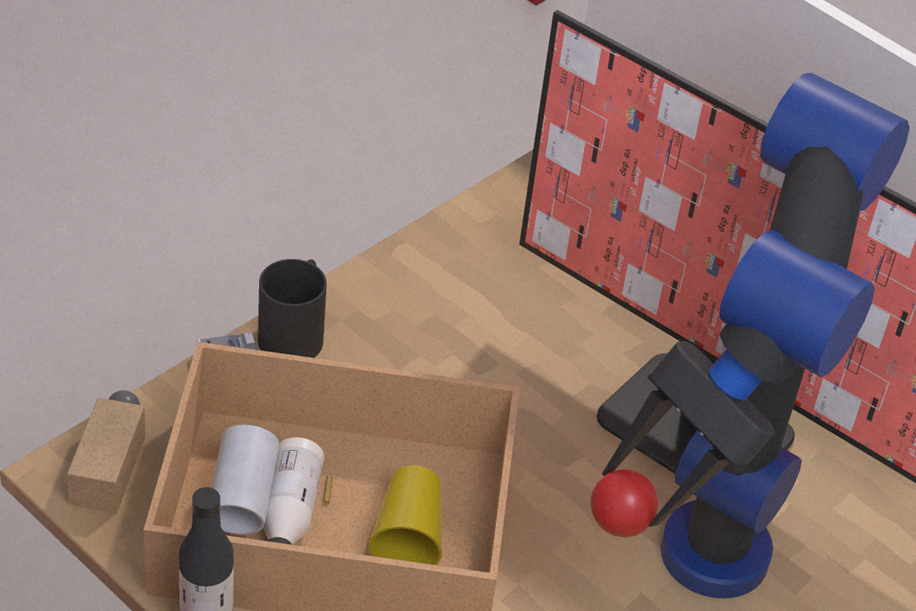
(1) For this image, determine the depth of the bottle near 293,490. Give it in feet.
Solution: Depth: 7.9 feet.
(2) Distance to point 56,582 exceeds distance to the monitor near 680,226 by how much, in feet?
Solution: Depth difference is 3.0 feet.
(3) Point 408,90 farther than the cup near 410,518 by, in feet?
Solution: 6.5 feet more distance.
(4) From where this photo was taken, how far away is point 130,456, in feet?
Solution: Roughly 8.0 feet.
(5) For this photo, is point 565,177 or point 350,168 closer to the camera?
Solution: It's point 565,177.
(6) What is the distance between the cup near 410,518 and the monitor near 680,226, measured point to point, in feet?
Solution: I'd say 1.6 feet.
(7) How far is point 698,142 from me, looking through this camera, in feet?
Solution: Approximately 7.6 feet.
(8) what is distance between the bottle near 293,490 and point 698,142
Give it in feet.
Solution: Roughly 2.1 feet in a straight line.
